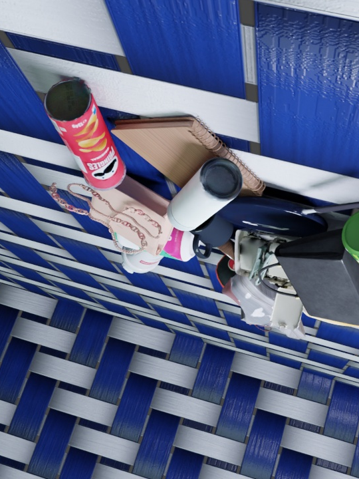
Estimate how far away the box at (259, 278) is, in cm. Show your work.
Edges: (242, 230), (282, 334)
Actual size across the line of sight ≈ 22.2 cm
Apparent size = √((282 − 242)² + (334 − 230)²) = 111 px
Focal length ≈ 610 px
Depth = focal length × actual size ÷ apparent size = 610 × 22.2 ÷ 111 = 122.0 cm
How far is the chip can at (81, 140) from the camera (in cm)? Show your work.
Edges: (60, 81), (111, 189)
Actual size across the line of sight ≈ 18.2 cm
Apparent size = √((111 − 60)² + (189 − 81)²) = 119 px
Depth = focal length × actual size ÷ apparent size = 610 × 18.2 ÷ 119 = 93.3 cm
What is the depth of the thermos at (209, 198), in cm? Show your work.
Edges: (235, 165), (173, 227)
Actual size across the line of sight ≈ 13.9 cm
Apparent size = √((235 − 173)² + (227 − 165)²) = 88 px
Depth = focal length × actual size ÷ apparent size = 610 × 13.9 ÷ 88 = 96.4 cm
